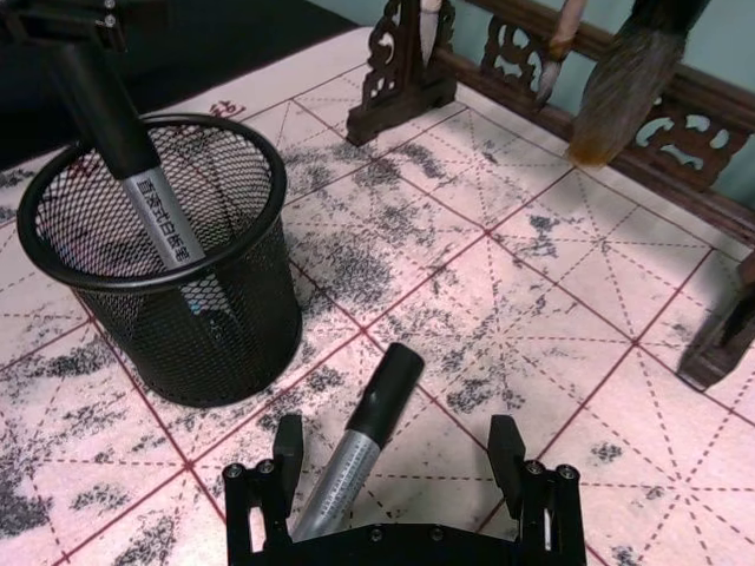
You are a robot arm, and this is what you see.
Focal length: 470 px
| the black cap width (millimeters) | 18 |
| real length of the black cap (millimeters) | 43 |
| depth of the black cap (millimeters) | 198 |
